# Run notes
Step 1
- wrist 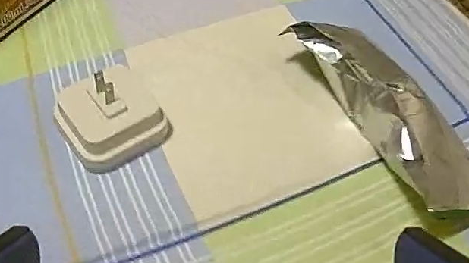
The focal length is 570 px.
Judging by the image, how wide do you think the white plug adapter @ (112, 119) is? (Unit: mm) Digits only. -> 65
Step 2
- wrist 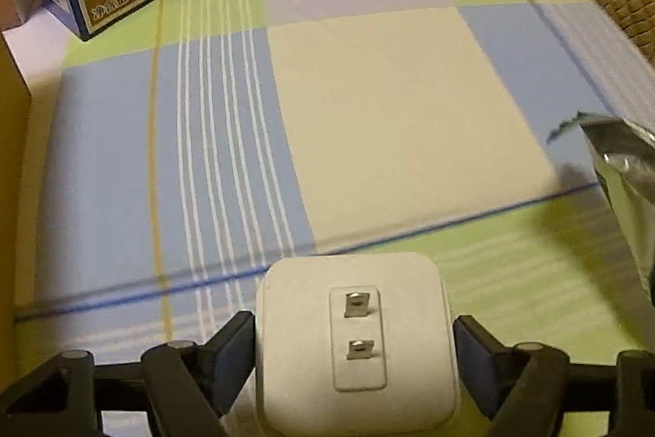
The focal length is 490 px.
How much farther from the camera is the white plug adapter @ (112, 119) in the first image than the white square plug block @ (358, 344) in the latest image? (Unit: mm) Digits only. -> 227
